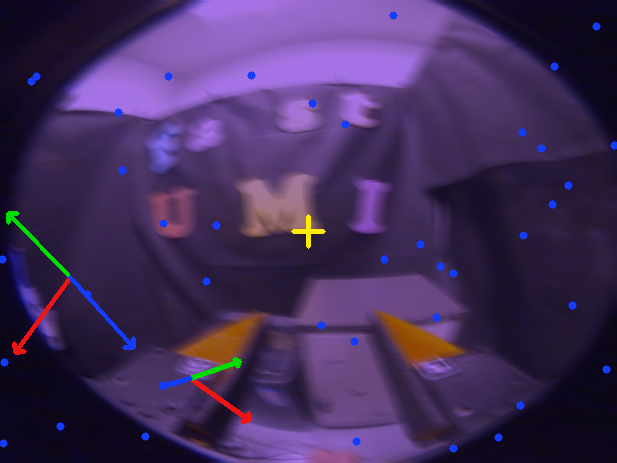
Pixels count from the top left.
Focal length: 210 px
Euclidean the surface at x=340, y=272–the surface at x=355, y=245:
9 centimeters.
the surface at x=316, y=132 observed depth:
47 centimeters.
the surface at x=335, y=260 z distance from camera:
50 centimeters.
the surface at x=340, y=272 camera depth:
50 centimeters.
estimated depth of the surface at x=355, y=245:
49 centimeters.
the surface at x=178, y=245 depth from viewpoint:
52 centimeters.
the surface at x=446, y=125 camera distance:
38 centimeters.
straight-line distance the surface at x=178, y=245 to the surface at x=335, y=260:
45 centimeters.
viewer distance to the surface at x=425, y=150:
42 centimeters.
